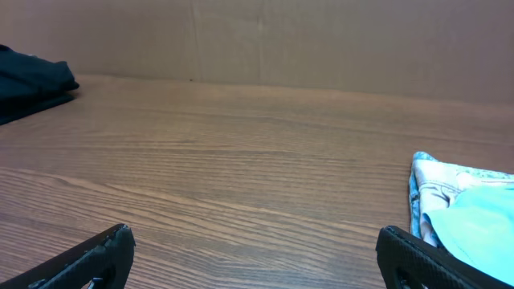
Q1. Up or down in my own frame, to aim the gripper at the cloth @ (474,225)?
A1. down

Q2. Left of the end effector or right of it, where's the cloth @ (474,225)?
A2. right

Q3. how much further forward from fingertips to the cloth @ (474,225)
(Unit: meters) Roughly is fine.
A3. approximately 0.12 meters

